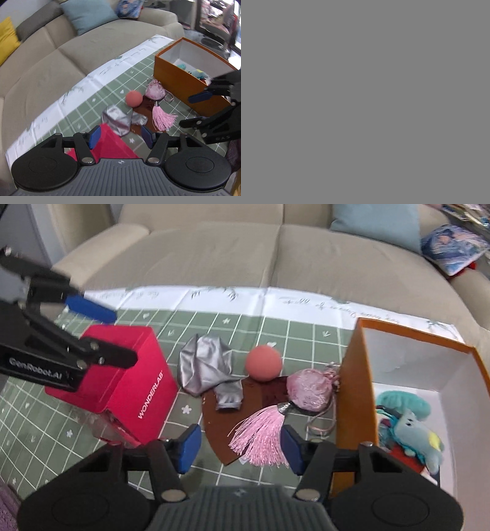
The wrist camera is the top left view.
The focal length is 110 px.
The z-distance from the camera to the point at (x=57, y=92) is 17.7 inches.
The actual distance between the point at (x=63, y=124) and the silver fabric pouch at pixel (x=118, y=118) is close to 8.0 inches.
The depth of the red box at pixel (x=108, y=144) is 6.9 inches.
